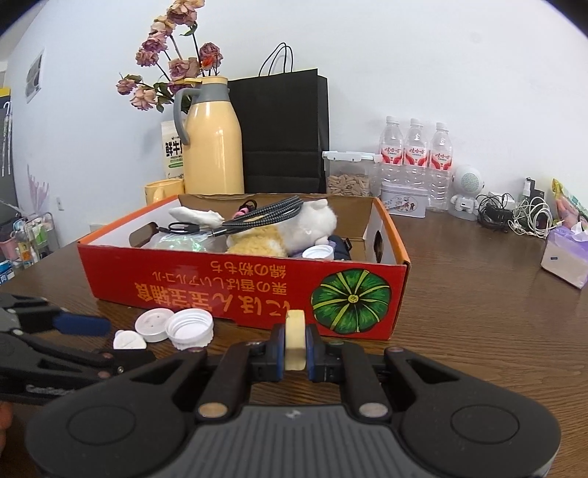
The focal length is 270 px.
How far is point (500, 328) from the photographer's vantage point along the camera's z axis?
0.211m

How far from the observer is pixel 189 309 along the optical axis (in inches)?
8.78

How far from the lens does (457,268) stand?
1.086ft

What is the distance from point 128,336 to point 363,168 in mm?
529

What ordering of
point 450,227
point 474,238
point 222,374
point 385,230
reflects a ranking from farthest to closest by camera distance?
1. point 450,227
2. point 474,238
3. point 385,230
4. point 222,374

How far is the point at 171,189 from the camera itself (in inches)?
21.43

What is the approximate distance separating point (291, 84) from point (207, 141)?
0.238 m

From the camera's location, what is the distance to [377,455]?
4.1 cm

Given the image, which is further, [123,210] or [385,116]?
[123,210]

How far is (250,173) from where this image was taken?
0.656 m

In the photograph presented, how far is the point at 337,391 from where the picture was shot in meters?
0.169

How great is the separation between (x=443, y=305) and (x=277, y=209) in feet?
0.648

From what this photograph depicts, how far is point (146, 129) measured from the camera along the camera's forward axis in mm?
817

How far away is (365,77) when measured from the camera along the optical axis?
22.04 inches

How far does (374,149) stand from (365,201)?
345mm

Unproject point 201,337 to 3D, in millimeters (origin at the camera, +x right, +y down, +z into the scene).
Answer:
(-72, 56, 201)

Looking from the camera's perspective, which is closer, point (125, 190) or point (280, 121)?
point (280, 121)

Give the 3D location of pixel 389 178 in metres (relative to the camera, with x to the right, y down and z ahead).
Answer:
(0.228, -0.208, 0.603)

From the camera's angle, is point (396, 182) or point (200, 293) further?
point (396, 182)

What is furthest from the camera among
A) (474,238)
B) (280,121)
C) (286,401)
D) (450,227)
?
(280,121)

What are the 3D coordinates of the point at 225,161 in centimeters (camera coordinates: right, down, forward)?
(-14.8, -22.3, 54.3)

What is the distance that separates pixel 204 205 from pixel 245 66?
1.713ft

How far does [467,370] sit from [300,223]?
0.209 m
